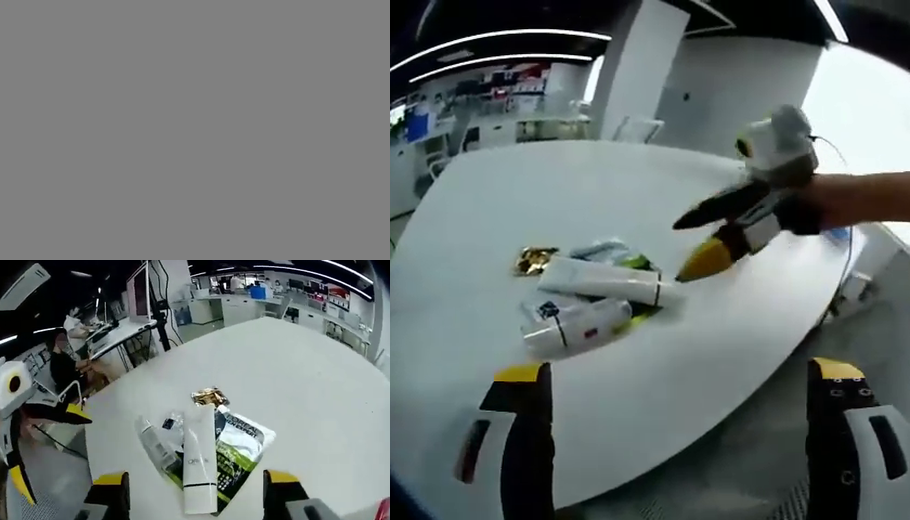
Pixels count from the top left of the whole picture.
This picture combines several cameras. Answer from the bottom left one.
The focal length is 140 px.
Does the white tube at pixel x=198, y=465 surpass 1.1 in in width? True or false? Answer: True
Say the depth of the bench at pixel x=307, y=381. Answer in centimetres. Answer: It's roughly 29.0 cm from the lens.
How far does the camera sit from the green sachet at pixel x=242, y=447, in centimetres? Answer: Estimated at 21.2 cm.
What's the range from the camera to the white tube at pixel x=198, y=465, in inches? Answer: The white tube at pixel x=198, y=465 sits about 6.9 in away.
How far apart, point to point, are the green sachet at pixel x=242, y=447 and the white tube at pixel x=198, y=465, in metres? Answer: Roughly 0.078 m in a straight line.
